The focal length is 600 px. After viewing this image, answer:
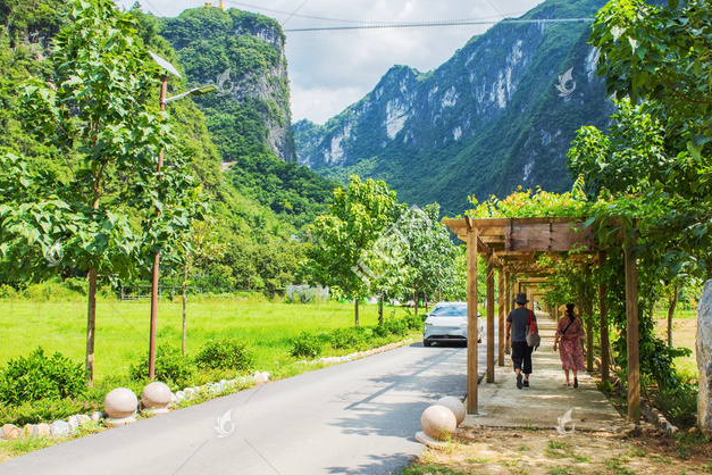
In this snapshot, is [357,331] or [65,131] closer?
[65,131]

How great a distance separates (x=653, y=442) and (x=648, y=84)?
4.37m

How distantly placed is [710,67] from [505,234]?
4706mm

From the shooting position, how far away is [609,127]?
34.5 feet

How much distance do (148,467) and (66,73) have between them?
6377 mm

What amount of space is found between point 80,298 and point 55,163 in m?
10.4

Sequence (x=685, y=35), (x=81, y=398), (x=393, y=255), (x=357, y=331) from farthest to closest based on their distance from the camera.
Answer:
(x=393, y=255) → (x=357, y=331) → (x=81, y=398) → (x=685, y=35)

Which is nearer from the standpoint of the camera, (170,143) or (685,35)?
(685,35)

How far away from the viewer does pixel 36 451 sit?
7.14 metres

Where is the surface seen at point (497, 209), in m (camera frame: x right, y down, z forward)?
(2.31, -0.45, 9.65)

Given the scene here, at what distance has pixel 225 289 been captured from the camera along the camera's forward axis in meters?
64.8

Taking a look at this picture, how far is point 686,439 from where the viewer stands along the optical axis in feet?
22.6

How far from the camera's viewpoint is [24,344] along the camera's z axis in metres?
18.8

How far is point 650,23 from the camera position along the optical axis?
5.58 metres

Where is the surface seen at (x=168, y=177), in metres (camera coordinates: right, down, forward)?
(-3.05, -0.97, 10.15)

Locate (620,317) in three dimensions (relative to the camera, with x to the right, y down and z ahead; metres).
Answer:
(4.38, 1.32, 9.68)

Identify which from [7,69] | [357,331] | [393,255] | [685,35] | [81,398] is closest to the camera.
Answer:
[685,35]

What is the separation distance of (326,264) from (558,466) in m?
16.5

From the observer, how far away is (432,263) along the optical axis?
33.5 meters

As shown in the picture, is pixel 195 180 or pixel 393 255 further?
pixel 393 255

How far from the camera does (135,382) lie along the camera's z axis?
10.4 metres

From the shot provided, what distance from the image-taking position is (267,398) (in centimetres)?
1047

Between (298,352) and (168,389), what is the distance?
628 cm
